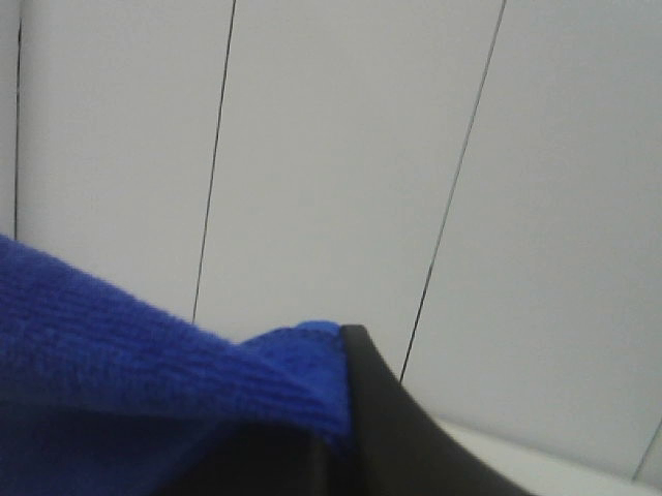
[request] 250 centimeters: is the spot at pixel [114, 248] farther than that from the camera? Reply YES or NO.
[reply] NO
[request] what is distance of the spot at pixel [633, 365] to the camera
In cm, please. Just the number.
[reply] 81.8
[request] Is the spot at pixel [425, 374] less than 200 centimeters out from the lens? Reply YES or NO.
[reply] YES
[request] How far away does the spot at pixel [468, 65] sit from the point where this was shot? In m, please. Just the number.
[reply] 0.765
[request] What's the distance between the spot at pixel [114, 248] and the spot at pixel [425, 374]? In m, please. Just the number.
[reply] 0.644
